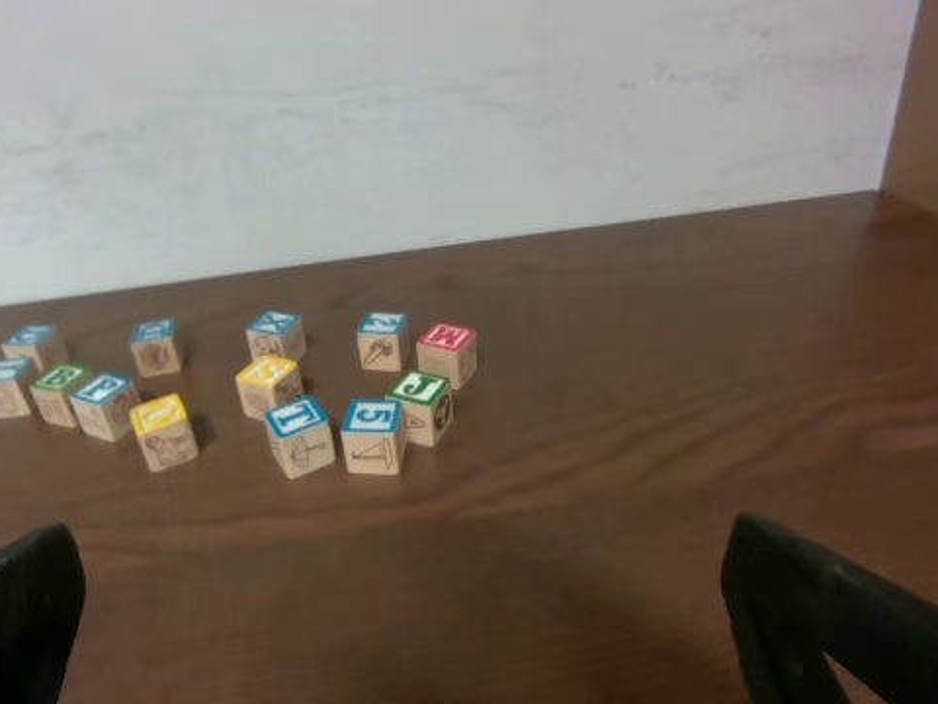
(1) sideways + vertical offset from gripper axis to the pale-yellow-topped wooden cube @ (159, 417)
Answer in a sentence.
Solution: The gripper should go 13.7 centimeters left and 12.0 centimeters down.
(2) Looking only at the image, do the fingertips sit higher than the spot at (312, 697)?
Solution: Yes.
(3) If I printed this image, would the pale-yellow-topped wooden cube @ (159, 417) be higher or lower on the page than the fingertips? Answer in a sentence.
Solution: In the image, the pale-yellow-topped wooden cube @ (159, 417) appears higher than the fingertips.
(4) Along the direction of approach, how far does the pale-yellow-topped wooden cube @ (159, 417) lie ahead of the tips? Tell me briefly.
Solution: Approximately 24.8 centimeters.
